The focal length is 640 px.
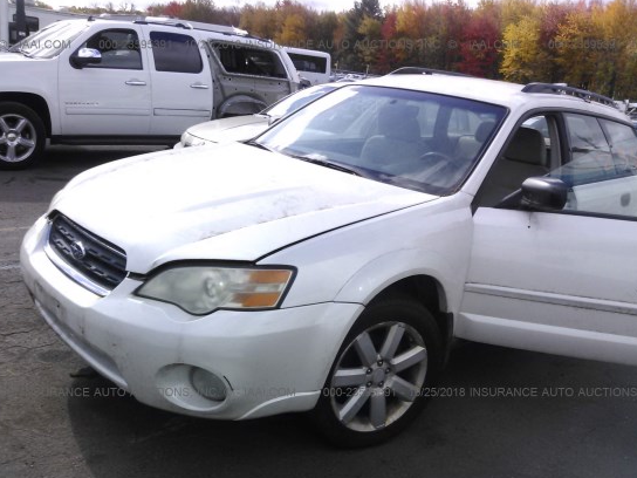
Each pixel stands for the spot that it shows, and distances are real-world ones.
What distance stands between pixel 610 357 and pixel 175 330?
7.38 feet

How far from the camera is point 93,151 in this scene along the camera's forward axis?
10.7m

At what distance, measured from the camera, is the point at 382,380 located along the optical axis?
2855mm

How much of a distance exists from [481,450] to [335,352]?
1039 millimetres

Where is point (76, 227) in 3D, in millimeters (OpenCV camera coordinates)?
(-1073, -49, 2849)

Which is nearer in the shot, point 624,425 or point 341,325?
point 341,325

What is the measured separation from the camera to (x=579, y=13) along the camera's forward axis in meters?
59.5

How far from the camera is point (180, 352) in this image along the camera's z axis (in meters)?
2.32

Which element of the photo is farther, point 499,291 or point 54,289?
point 499,291

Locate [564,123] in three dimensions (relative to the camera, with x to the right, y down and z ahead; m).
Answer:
(1.43, -0.67, 3.74)

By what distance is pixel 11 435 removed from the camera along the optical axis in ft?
9.00

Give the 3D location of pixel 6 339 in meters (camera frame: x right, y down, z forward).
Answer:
(-1.75, 0.56, 3.58)

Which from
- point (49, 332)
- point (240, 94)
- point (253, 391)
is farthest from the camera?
point (240, 94)

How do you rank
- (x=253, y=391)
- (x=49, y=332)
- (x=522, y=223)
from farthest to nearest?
1. (x=49, y=332)
2. (x=522, y=223)
3. (x=253, y=391)

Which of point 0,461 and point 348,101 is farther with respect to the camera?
point 348,101

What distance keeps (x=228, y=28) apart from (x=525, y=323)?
29.6 ft

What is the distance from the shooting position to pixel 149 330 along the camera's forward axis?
2345 mm

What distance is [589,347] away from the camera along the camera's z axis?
3267mm

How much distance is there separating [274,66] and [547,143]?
24.0 ft

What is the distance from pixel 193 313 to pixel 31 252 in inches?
44.0

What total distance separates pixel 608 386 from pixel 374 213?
2.15 m

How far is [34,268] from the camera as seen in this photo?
9.49 ft

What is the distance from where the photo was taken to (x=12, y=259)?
4.88m
